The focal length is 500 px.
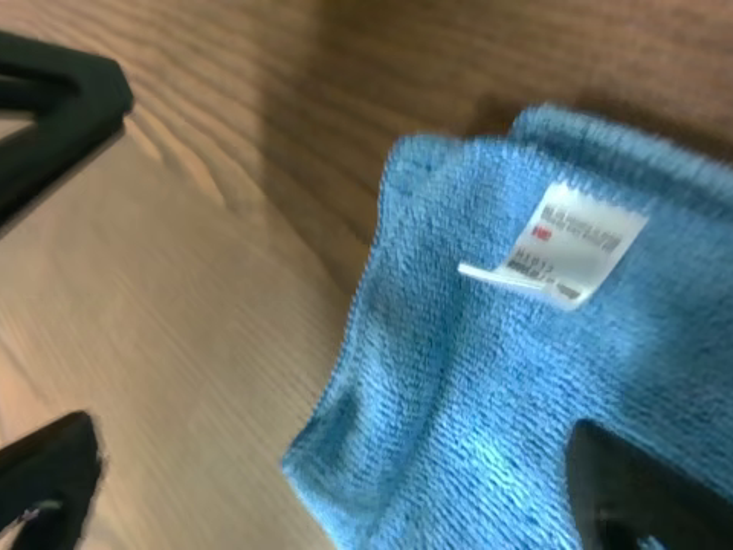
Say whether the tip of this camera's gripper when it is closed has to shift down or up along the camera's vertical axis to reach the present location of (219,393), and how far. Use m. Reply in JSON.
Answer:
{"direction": "down", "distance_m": 0.021}

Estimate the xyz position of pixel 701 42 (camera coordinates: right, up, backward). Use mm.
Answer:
(89, 62, -138)

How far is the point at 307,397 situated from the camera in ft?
0.65

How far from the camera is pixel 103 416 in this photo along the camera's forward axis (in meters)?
0.28

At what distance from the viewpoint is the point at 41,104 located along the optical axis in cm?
12.4

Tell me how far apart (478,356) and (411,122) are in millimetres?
89

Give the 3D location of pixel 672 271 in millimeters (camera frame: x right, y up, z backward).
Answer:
(74, 1, -125)

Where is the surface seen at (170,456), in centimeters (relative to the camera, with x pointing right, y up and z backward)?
(-9.9, -9.1, -24.2)

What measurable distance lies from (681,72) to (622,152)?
35 millimetres

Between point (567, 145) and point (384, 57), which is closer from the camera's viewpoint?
point (567, 145)

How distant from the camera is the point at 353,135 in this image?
197mm

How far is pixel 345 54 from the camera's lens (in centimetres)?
20.1

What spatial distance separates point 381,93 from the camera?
19.1 cm

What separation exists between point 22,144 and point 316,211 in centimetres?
11.0

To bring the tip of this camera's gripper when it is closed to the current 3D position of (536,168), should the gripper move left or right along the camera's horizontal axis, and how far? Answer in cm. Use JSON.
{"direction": "right", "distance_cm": 5.1}

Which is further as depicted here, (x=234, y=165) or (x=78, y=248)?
(x=78, y=248)

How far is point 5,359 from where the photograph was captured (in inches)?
13.83

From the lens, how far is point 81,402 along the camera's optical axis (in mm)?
291

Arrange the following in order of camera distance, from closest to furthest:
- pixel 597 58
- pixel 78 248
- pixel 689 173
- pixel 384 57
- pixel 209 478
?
1. pixel 689 173
2. pixel 597 58
3. pixel 384 57
4. pixel 209 478
5. pixel 78 248

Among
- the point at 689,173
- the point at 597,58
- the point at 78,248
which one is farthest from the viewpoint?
the point at 78,248

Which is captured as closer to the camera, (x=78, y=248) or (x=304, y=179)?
(x=304, y=179)

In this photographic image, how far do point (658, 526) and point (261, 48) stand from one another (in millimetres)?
228

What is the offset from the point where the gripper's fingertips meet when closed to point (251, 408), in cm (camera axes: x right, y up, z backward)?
(-4.3, -2.4, -12.1)

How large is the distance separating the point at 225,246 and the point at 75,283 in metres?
0.14

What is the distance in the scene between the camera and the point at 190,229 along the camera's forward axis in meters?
0.25

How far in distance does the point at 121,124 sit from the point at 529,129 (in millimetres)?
115

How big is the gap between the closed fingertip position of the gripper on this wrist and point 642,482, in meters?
0.05
